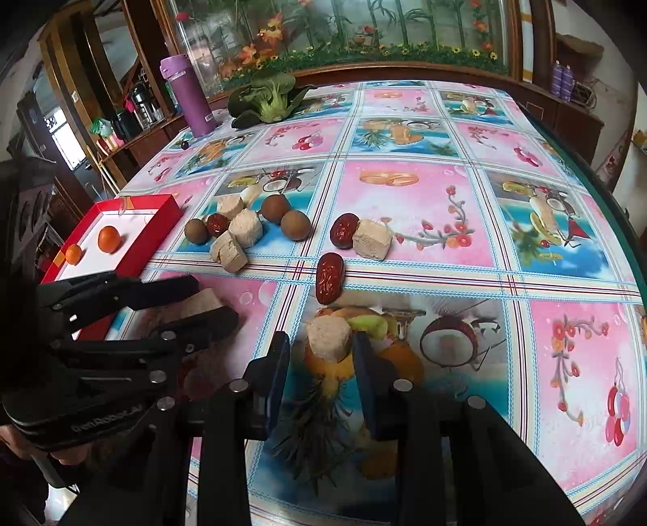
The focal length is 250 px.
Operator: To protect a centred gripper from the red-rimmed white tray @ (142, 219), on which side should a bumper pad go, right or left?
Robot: left
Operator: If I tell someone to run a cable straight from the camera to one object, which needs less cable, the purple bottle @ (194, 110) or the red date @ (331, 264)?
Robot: the red date
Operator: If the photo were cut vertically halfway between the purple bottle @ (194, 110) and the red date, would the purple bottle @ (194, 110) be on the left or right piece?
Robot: left
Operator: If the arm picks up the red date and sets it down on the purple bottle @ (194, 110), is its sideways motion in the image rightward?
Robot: no
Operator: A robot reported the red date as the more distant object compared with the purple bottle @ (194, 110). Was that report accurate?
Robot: no
